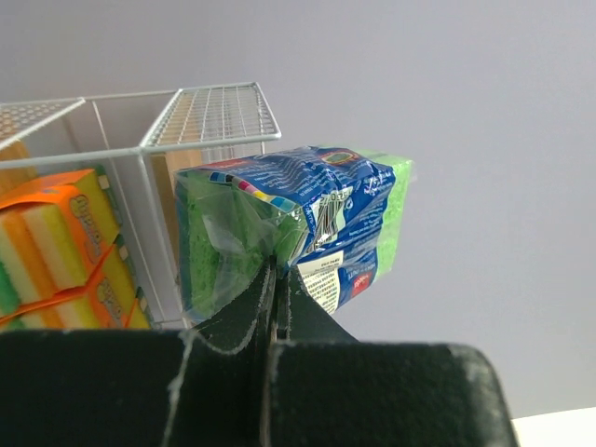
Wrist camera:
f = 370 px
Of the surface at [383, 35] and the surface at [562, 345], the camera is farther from the surface at [562, 345].
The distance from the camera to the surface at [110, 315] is 34cm.
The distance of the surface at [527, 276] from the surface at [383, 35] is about 41cm.
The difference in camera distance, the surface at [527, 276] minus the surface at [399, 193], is 35cm.
